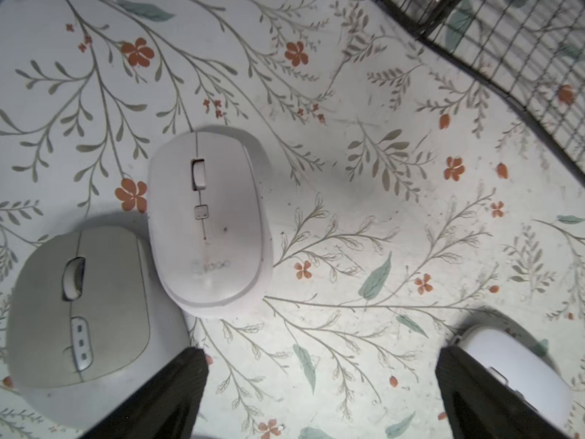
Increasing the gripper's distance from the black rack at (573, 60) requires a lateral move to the left.
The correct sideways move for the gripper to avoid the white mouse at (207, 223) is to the right.
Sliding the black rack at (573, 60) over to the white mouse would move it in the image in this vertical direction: down.
